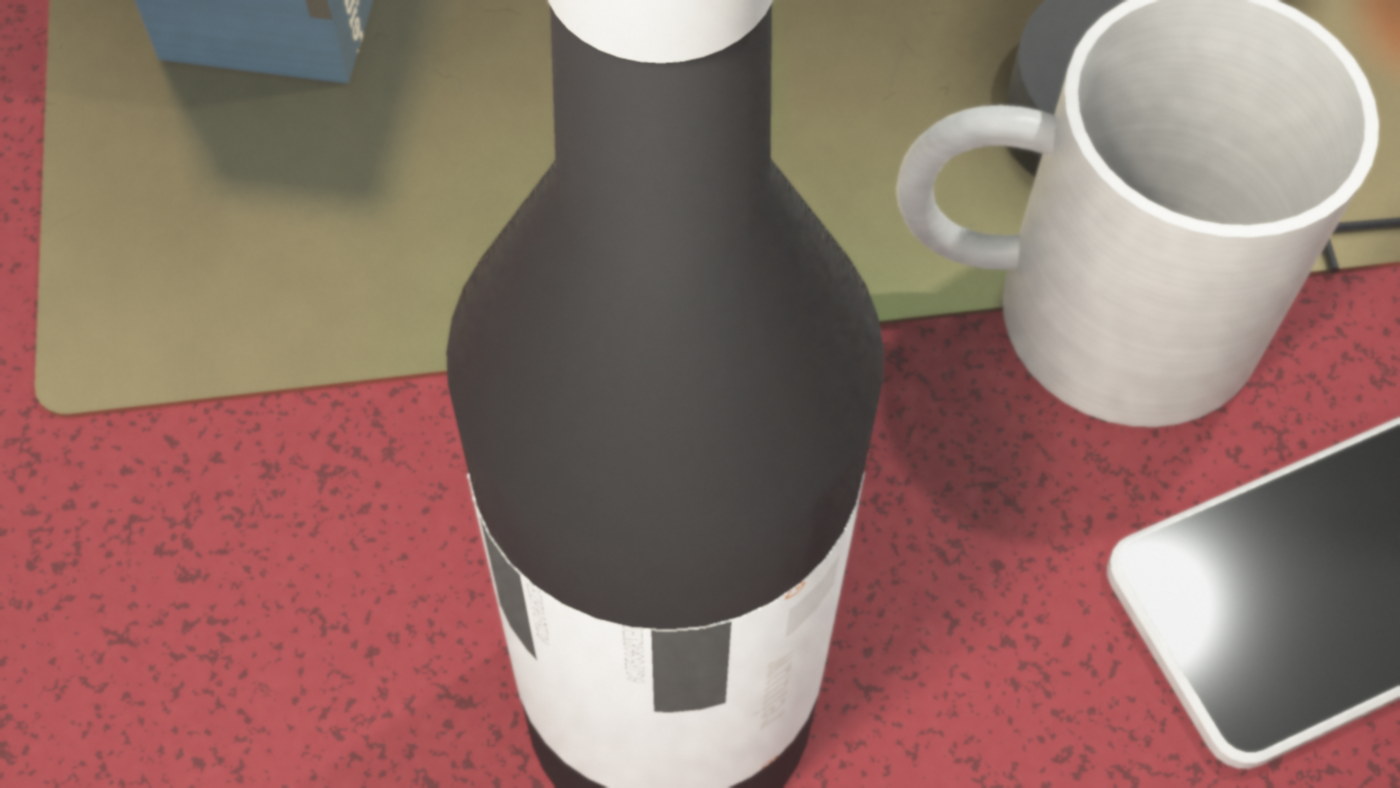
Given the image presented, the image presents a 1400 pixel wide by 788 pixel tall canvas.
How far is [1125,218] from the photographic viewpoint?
1.449 feet

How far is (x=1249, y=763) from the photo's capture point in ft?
1.538

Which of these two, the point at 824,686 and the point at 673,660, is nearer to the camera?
the point at 673,660

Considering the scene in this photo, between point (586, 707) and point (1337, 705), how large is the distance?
211 millimetres

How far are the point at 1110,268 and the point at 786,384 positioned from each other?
19.7 cm

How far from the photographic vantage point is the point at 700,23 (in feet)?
0.718

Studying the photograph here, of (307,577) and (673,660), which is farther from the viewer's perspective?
(307,577)

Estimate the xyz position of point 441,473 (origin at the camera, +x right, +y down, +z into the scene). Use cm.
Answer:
(-7.2, 2.2, 51.2)

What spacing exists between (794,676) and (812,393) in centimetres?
11.2

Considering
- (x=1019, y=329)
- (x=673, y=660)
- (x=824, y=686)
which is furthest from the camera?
(x=1019, y=329)

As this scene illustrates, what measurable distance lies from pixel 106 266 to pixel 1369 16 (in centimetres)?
40.3

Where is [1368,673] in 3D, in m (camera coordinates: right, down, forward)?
(0.175, 0.073, 0.478)

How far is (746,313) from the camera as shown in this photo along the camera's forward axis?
10.80 inches

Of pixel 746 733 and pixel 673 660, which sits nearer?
pixel 673 660

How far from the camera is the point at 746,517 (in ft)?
0.978

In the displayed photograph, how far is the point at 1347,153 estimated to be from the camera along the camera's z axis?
46.0 cm

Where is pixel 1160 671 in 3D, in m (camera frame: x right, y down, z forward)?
(0.123, 0.074, 0.486)

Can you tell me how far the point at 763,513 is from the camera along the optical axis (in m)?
0.299

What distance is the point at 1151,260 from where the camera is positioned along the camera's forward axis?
448 millimetres

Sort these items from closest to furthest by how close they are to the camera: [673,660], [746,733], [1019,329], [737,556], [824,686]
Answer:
[737,556]
[673,660]
[746,733]
[824,686]
[1019,329]

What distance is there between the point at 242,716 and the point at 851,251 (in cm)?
21.8

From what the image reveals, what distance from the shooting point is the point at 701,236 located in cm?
25.9

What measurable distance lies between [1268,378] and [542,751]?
0.237 meters
